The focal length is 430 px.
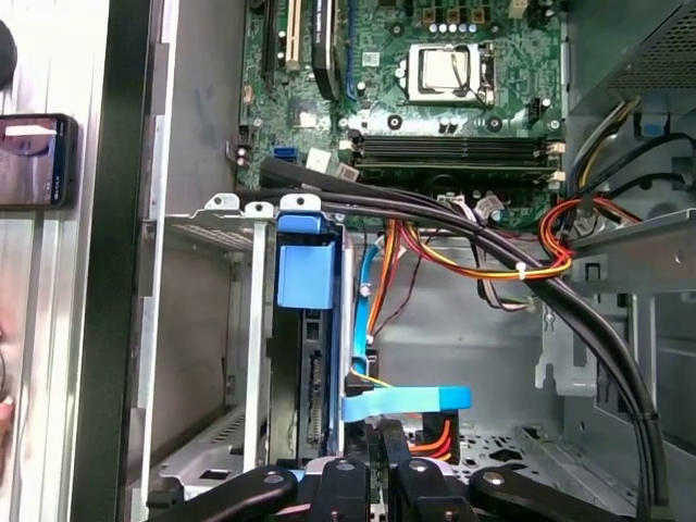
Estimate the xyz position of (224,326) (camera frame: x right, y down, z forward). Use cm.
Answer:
(-9.3, 4.5, 32.3)

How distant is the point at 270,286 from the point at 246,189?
5.10 inches

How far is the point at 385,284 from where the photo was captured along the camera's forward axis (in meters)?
0.26

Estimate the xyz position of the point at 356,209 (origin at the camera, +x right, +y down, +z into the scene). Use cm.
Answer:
(0.4, -3.3, 25.0)

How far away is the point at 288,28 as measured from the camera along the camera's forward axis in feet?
1.06

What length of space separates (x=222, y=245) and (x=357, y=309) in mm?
107

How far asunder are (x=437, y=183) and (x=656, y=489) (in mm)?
204

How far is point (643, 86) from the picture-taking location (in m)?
0.28

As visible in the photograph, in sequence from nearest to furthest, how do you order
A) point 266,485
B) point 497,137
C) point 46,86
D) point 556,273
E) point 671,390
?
1. point 266,485
2. point 556,273
3. point 671,390
4. point 497,137
5. point 46,86

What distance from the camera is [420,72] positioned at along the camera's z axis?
32.1cm

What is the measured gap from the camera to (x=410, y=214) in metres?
0.26

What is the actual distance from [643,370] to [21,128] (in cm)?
46.8

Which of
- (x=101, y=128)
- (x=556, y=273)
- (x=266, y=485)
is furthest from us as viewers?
(x=556, y=273)

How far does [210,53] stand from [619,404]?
37.1 cm

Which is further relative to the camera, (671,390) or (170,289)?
(671,390)

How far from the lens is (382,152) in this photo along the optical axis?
31.6 cm

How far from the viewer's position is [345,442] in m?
0.17

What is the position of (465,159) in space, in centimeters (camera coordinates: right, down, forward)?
(8.7, -7.9, 31.6)

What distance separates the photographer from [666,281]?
0.20 m

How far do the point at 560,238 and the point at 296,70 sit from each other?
0.763 feet

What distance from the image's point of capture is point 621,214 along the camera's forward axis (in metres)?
0.27

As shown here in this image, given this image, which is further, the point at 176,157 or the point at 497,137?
the point at 497,137

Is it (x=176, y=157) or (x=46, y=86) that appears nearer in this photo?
(x=176, y=157)
